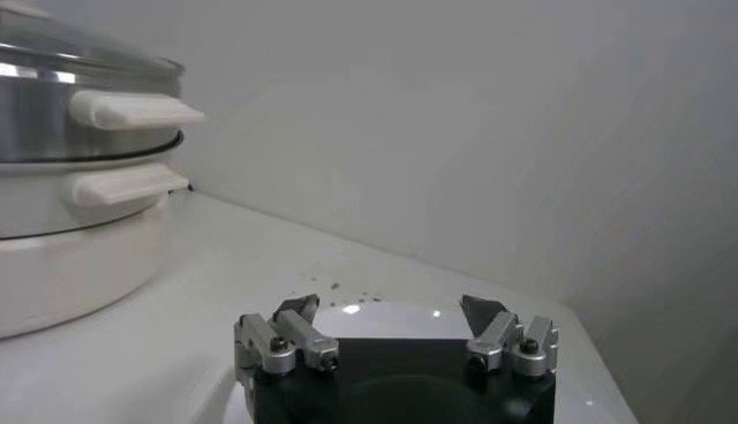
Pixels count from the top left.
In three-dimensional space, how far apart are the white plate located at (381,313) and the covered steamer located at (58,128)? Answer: 319 mm
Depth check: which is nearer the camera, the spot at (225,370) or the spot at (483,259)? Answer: The spot at (225,370)
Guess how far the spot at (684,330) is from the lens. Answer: 554 mm
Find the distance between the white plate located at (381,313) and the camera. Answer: 409 mm
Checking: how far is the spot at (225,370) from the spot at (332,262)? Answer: 240 mm
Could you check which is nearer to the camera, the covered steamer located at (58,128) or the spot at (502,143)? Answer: The covered steamer located at (58,128)
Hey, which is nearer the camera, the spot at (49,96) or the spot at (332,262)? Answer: The spot at (49,96)
